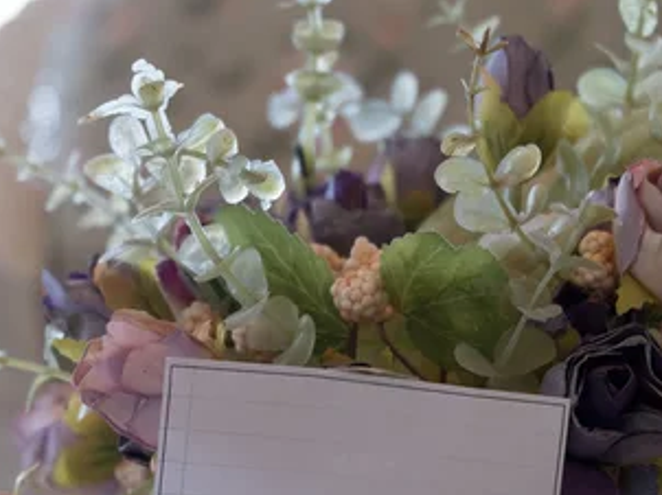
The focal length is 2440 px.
[request] Tell me if the dark purple flower at 347,213 would slide into a 4.5 centimetres opening without touching the sides. Reply YES or NO.
[reply] YES.
[request] The eucalyptus sprig at 307,38 or the green leaf at 288,270: which one is nearer the camera?
[reply] The green leaf.
[request] How distant is the dark purple flower at 347,213 from the eucalyptus sprig at 307,38, in cm? Round it. Write numbers in words.
[reply] Six centimetres.
[request] how far is it the green leaf at 288,270 to the pink rose at 132,371
Use cm. Round it. Write numbers in words.
[reply] Five centimetres.
